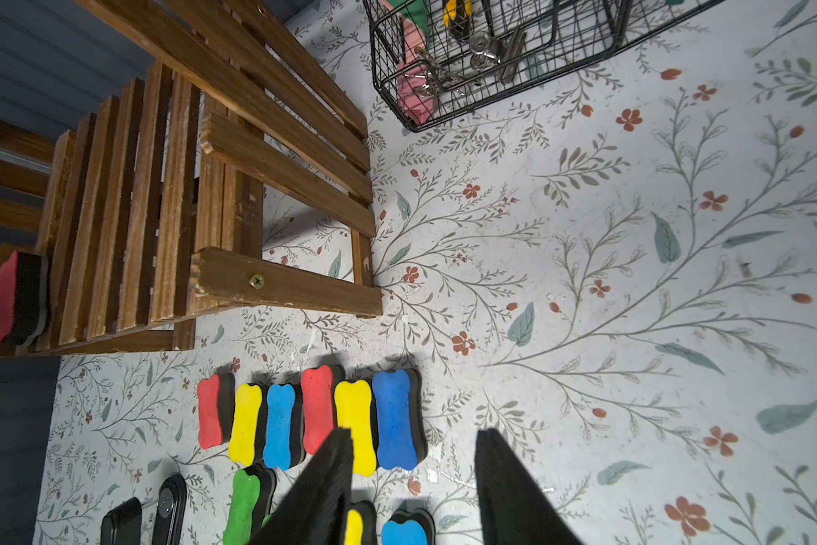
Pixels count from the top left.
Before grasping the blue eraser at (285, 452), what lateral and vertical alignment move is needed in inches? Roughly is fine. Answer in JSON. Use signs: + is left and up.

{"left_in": 5, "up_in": -7}

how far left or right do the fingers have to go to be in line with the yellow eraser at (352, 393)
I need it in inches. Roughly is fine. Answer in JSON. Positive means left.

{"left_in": 2}

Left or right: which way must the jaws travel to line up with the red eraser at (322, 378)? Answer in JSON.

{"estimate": "left"}

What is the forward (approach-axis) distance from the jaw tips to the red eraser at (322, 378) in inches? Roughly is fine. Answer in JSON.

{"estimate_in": 6}

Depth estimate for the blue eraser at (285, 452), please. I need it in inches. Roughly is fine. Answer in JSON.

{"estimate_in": 11}

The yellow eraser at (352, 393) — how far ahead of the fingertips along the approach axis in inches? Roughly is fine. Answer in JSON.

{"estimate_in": 5}

